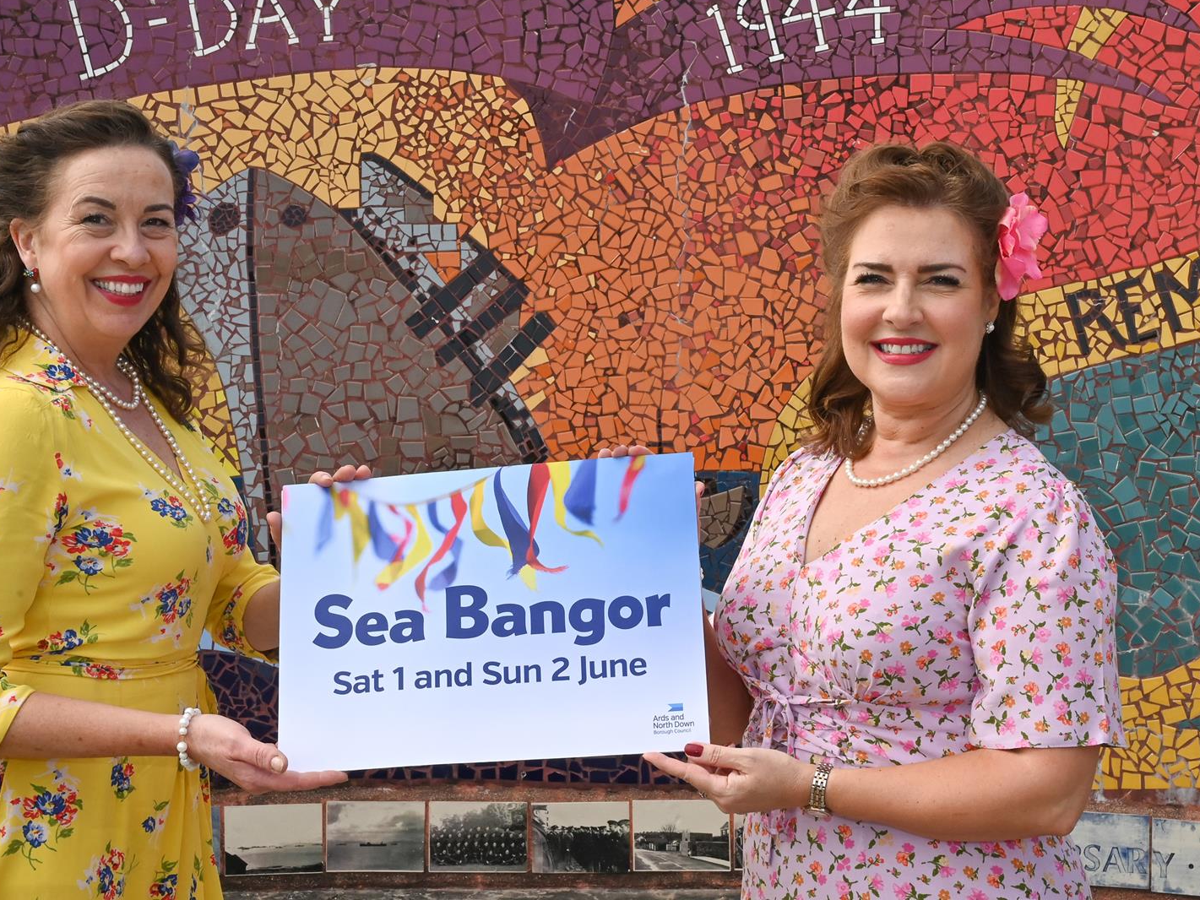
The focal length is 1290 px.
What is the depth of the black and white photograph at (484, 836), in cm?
408.6
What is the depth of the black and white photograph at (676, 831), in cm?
405.9
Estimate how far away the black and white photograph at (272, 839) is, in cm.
411.7
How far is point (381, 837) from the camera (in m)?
4.102
